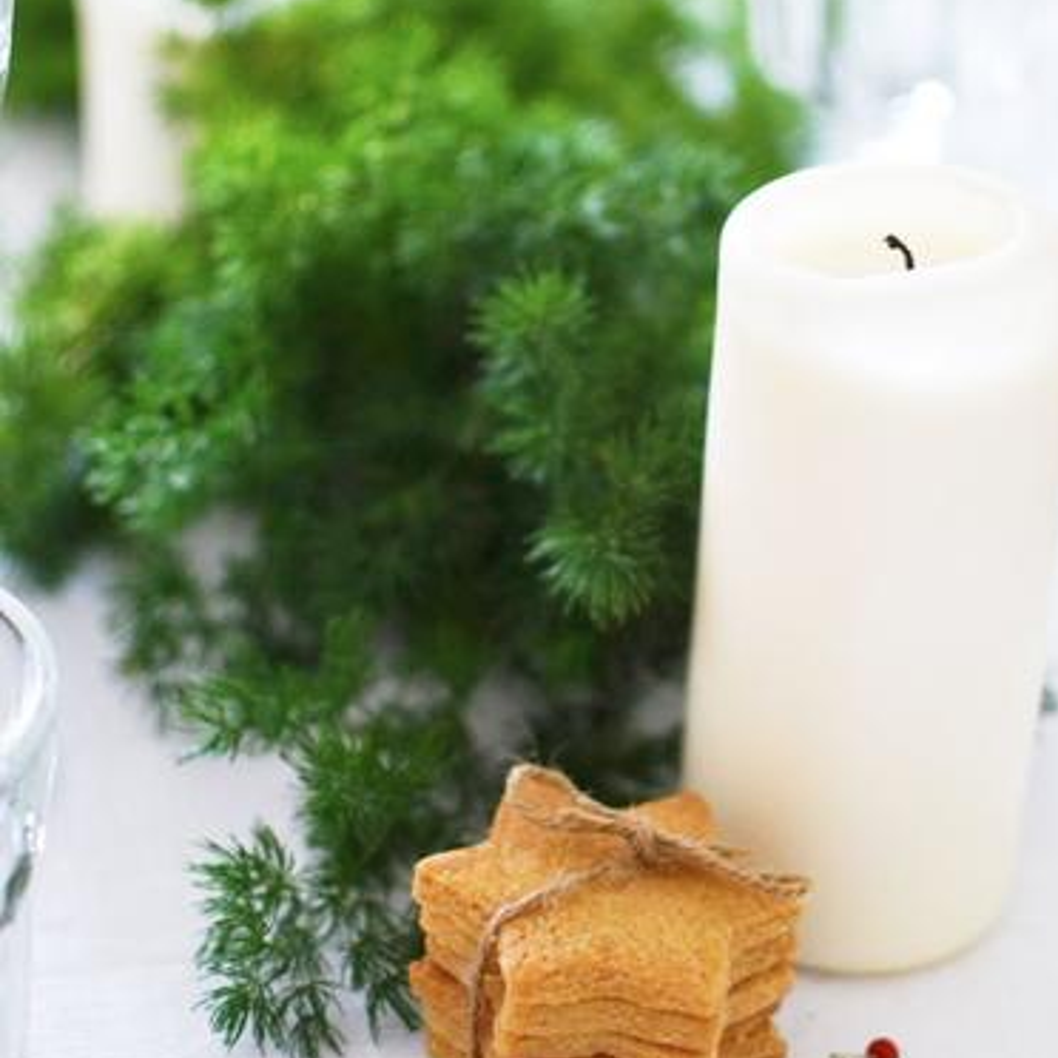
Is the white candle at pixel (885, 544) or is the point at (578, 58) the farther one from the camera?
the point at (578, 58)
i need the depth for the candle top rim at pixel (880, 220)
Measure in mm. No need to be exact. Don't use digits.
seven hundred seventy-five millimetres
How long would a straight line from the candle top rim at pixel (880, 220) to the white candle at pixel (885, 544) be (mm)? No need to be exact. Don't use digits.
sixty-three millimetres
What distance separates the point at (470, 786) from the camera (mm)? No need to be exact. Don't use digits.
eight hundred twenty-seven millimetres
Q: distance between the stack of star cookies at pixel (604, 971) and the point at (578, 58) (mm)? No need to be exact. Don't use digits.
three hundred ninety-eight millimetres
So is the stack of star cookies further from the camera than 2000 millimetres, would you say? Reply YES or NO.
NO
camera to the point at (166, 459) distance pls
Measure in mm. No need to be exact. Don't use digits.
eight hundred fifty-five millimetres
